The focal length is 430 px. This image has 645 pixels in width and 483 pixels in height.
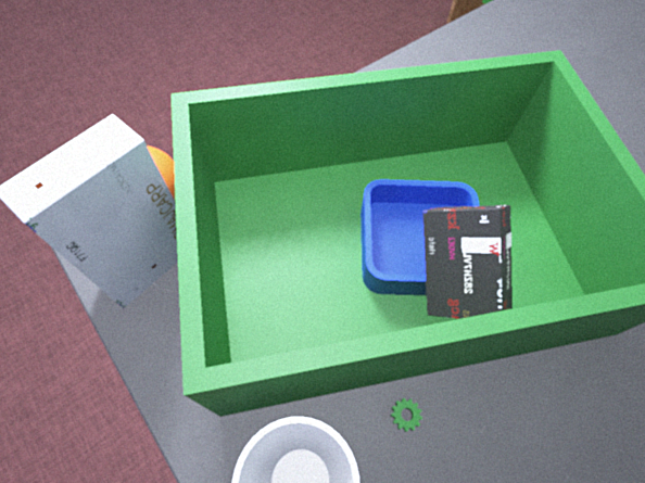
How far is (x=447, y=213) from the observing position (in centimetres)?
35.6

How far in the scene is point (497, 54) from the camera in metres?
0.599

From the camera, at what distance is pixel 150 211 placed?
0.356m

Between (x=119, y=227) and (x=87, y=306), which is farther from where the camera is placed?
(x=87, y=306)

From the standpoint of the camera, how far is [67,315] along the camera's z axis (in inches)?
46.56

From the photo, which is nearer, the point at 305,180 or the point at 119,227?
the point at 119,227

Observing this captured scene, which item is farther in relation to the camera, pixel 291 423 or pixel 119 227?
pixel 119 227

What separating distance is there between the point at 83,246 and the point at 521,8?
68.9 cm

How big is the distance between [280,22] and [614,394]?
1.819 m

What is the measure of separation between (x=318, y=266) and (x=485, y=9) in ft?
1.651

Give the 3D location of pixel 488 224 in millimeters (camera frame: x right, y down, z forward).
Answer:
(132, -14, 338)

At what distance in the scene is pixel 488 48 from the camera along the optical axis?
0.605 meters

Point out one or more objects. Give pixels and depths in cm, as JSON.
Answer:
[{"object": "box", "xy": [468, 261], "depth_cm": 35.2}, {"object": "gear", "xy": [414, 415], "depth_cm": 36.6}]

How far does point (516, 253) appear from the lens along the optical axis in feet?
1.466

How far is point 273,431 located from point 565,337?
0.837ft

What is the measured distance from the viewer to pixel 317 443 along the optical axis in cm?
31.1

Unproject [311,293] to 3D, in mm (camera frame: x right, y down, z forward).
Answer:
(-11, 51, 421)

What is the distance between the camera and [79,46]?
5.566ft
